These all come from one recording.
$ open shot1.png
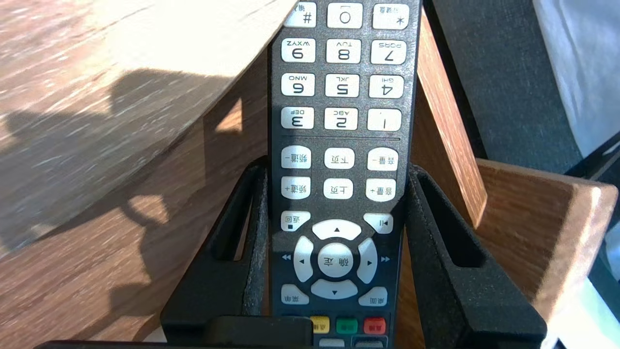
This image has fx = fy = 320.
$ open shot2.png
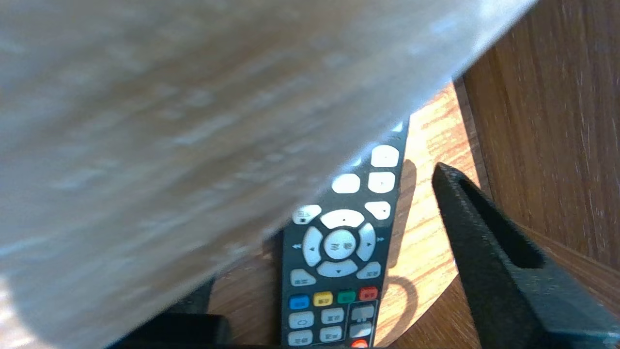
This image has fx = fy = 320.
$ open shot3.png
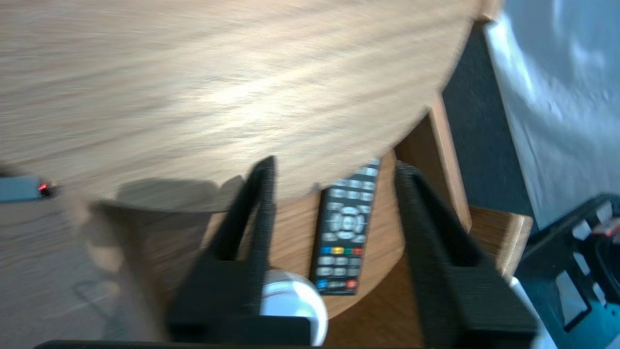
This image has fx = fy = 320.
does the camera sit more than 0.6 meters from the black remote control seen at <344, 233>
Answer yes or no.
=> no
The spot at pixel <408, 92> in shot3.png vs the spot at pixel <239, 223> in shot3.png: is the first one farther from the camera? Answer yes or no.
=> yes
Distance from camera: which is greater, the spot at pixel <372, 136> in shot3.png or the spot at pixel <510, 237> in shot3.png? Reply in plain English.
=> Ranking the spot at pixel <372, 136> in shot3.png and the spot at pixel <510, 237> in shot3.png by depth, the farther comes out as the spot at pixel <510, 237> in shot3.png.
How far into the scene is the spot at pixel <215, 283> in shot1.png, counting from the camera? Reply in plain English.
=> Along the camera's viewing axis, the spot at pixel <215, 283> in shot1.png is 0.065 meters out.
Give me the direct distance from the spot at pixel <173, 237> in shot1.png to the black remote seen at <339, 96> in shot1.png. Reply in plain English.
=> Measured in 3D, the distance from the spot at pixel <173, 237> in shot1.png to the black remote seen at <339, 96> in shot1.png is 0.134 meters.
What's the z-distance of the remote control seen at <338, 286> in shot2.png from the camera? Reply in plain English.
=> The distance from the camera to the remote control seen at <338, 286> in shot2.png is 0.133 meters.
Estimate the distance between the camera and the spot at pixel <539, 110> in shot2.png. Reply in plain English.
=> Along the camera's viewing axis, the spot at pixel <539, 110> in shot2.png is 0.116 meters out.
